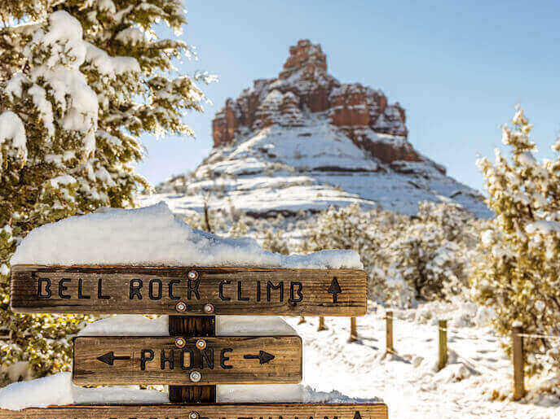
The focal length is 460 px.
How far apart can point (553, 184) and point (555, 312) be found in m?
2.08

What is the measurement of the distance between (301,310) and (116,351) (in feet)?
2.90

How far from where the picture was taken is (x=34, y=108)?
14.0 feet

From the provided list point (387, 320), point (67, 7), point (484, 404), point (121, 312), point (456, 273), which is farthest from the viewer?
point (456, 273)

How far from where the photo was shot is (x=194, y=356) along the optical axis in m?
2.14

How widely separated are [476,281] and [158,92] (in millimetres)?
6232

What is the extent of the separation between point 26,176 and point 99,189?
114 centimetres

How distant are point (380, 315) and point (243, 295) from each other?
1600 centimetres

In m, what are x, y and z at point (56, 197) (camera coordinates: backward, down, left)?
(-4.06, -0.10, 1.93)

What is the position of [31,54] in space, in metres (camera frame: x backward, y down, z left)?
(-4.36, -1.43, 2.29)

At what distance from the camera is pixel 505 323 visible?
24.4 ft

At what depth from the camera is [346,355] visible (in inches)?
446

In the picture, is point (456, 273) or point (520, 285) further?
point (456, 273)

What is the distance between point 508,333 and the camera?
7.40 m

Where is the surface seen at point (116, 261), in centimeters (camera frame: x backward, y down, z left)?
(-216, 24, 76)

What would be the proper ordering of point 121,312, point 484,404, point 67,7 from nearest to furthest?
point 121,312 < point 67,7 < point 484,404

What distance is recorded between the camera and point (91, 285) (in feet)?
7.06

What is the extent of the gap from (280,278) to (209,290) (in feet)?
1.09

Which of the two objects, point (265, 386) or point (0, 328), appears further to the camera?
point (0, 328)

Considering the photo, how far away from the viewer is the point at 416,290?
2768 centimetres

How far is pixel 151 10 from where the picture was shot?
6762 millimetres

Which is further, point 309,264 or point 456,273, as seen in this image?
point 456,273

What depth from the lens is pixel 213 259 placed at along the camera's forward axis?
2183 millimetres
